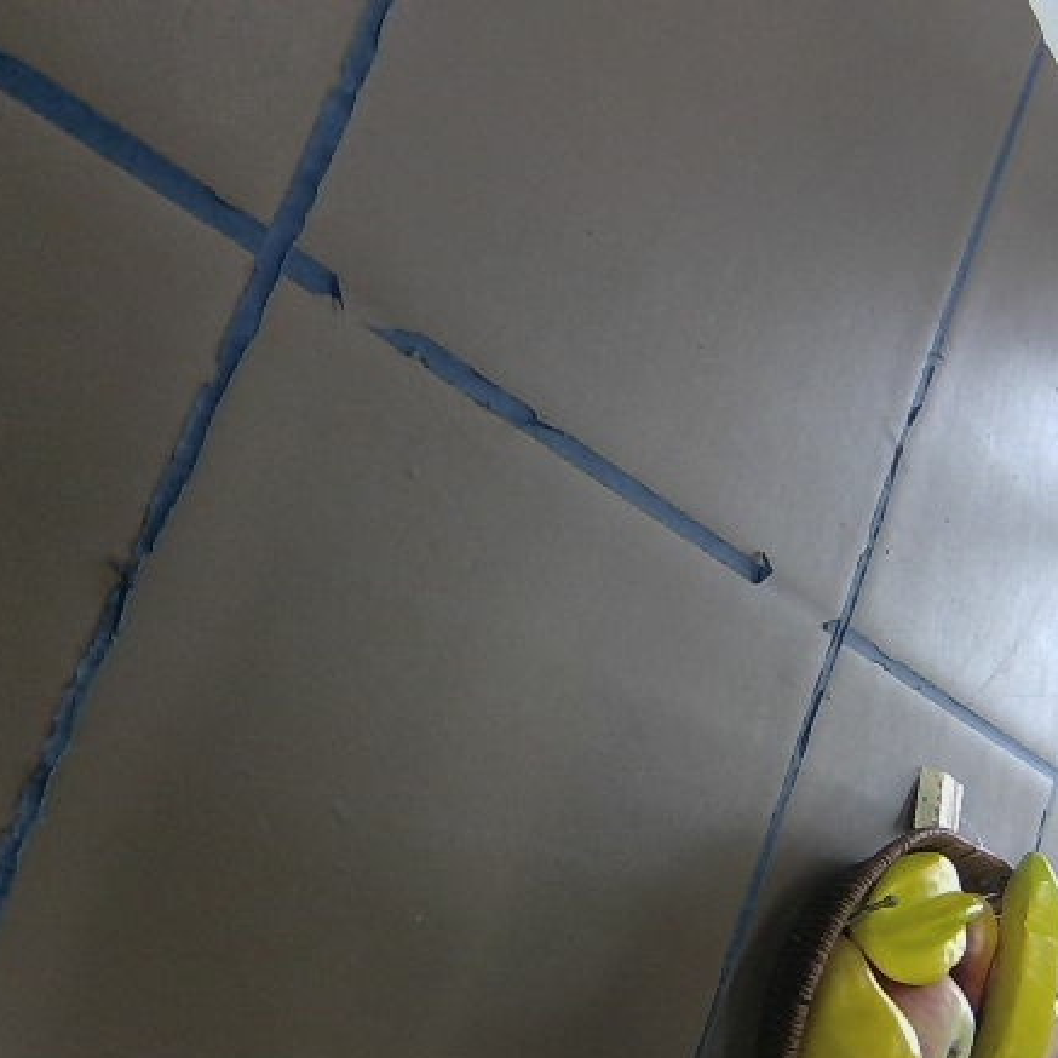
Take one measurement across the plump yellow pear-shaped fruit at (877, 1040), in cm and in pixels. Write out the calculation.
Real size ~ 6.5 cm
Edge pixels: (807, 1019), (921, 1053)
Apparent size = sqrt((921 - 807)**2 + (1053 - 1019)**2) = 119 px
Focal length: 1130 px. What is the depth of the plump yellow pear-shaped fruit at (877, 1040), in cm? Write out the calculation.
Depth = focal length * real size / apparent size = 1130 * 6.5 / 119 = 61.7 cm
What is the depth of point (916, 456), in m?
0.670
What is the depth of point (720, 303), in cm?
51.3
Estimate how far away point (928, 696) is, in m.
0.733
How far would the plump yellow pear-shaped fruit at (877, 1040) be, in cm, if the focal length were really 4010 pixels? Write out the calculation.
Depth = focal length * real size / apparent size = 4010 * 6.5 / 119 = 219.0 cm
